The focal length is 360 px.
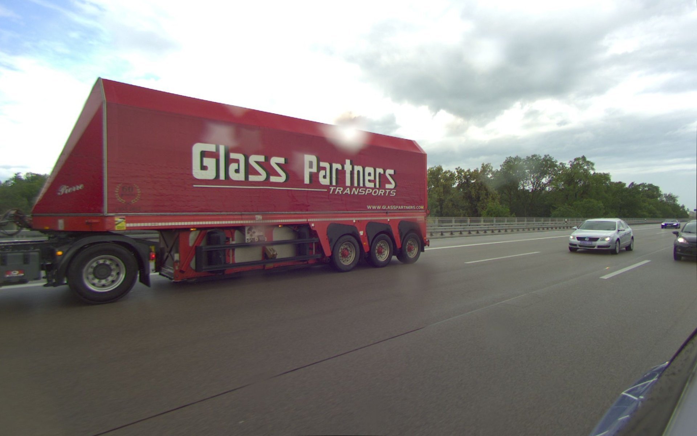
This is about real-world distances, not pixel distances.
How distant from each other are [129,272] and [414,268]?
6.75 m

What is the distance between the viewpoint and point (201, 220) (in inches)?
282

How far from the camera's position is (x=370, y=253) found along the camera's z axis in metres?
10.4

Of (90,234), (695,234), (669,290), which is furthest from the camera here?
(695,234)

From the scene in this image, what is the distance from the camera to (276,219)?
27.1ft

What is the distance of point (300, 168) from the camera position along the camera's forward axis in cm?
869

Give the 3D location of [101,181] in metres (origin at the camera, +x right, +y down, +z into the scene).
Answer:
(-4.40, -0.57, 6.55)

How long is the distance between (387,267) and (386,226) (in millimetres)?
1208

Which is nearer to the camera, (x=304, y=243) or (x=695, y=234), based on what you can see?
(x=304, y=243)

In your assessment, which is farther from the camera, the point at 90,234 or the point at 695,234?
the point at 695,234

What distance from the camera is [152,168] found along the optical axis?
657 cm

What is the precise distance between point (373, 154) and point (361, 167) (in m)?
0.64

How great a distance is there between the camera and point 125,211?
6430 mm

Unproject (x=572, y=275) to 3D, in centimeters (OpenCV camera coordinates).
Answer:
(570, 148, 897)

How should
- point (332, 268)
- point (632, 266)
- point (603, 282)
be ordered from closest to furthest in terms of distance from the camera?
point (603, 282), point (332, 268), point (632, 266)

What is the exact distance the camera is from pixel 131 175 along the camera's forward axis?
646 centimetres

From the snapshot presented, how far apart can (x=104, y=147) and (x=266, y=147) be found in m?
3.06

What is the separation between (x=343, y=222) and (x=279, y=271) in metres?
2.06

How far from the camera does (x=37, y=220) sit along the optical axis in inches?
247

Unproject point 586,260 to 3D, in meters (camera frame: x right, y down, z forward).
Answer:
(8.13, 1.50, 12.08)

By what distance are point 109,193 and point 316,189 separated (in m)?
4.36

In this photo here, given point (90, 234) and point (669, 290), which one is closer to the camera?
point (90, 234)

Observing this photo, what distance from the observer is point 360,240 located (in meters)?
9.97
